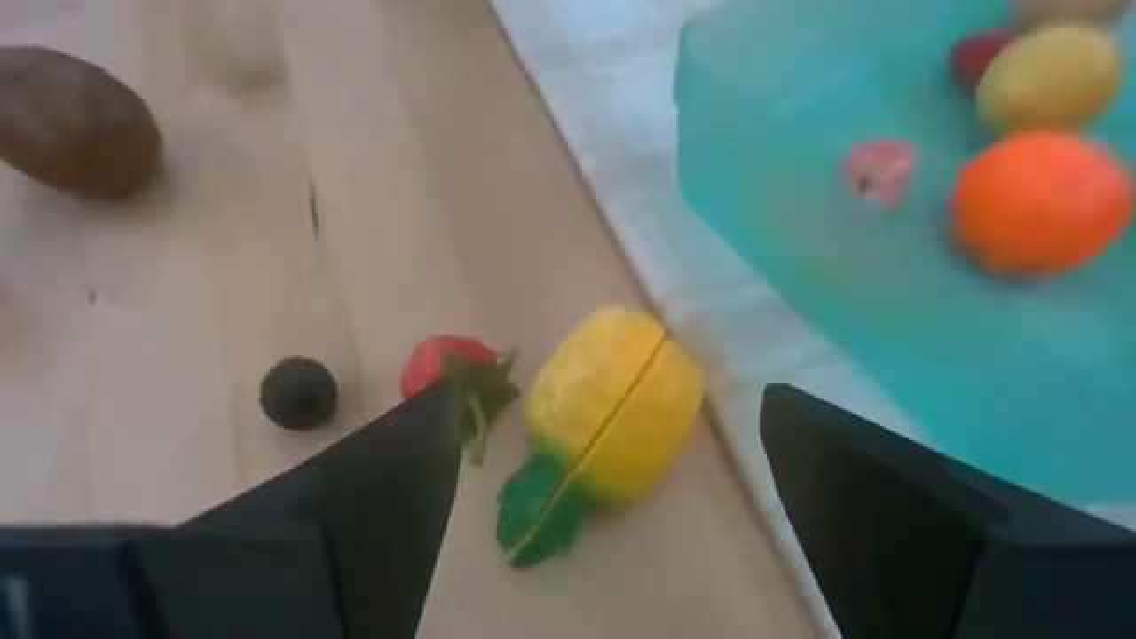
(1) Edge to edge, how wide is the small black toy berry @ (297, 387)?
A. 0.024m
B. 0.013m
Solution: A
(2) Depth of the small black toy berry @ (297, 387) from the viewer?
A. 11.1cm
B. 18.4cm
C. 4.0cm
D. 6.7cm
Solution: B
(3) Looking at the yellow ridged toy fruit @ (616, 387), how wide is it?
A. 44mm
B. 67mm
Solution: A
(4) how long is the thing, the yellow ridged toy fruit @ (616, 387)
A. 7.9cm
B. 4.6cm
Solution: A
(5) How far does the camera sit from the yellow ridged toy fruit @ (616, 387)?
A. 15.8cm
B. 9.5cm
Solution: A
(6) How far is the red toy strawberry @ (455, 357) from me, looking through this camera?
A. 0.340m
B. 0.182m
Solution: B
